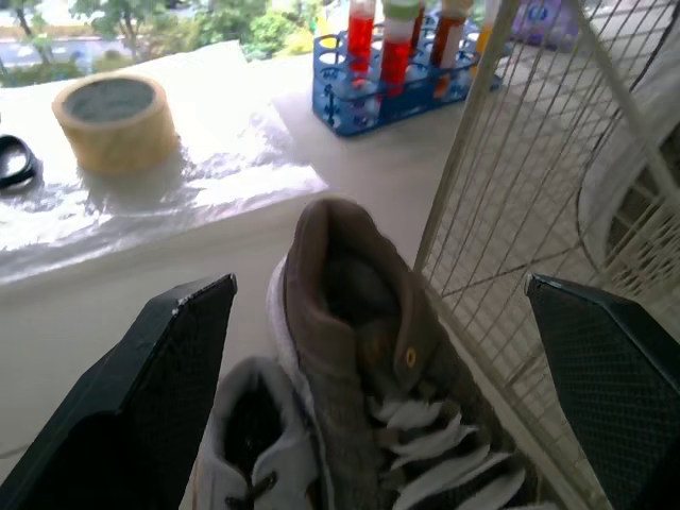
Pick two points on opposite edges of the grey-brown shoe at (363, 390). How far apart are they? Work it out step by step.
True size: about 7.9 cm
Endpoints: (313, 422), (447, 338)
Apparent size = sqrt((447 - 313)^2 + (422 - 338)^2) = 158 px
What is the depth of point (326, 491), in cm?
19.2
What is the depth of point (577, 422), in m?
0.081
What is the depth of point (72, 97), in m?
0.376
